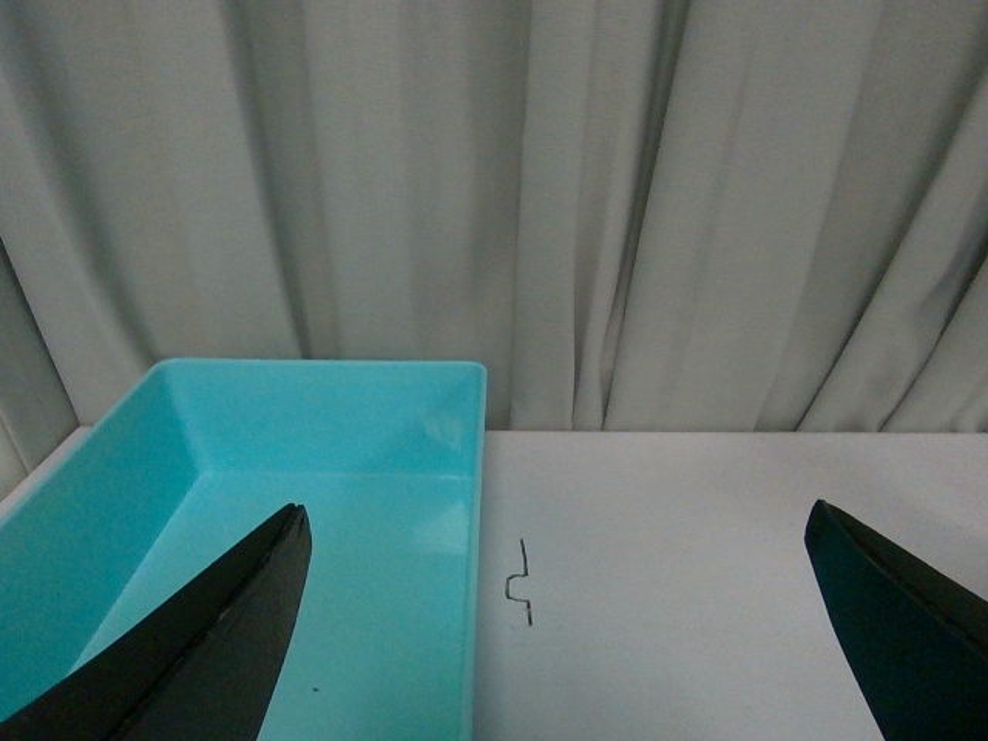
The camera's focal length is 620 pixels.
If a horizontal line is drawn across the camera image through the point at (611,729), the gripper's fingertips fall above it.
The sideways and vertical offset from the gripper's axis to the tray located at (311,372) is 14.2 centimetres left and 15.2 centimetres down.
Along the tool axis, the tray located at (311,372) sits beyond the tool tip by 31.6 centimetres.
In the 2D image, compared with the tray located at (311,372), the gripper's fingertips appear lower.
